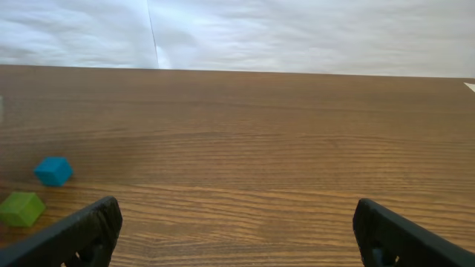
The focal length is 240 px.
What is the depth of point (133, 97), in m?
0.505
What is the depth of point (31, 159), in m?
0.354
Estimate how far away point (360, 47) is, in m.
0.568
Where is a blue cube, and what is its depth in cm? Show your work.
Pixel: (54, 170)
Opposite edges: (42, 183), (66, 159)
Size in pixels = √((66 - 42)² + (183 - 159)²) = 34 px
Physical size ≈ 4.1 cm
Depth = focal length × physical size / size in pixels = 240 × 4.1 / 34 = 28.9 cm
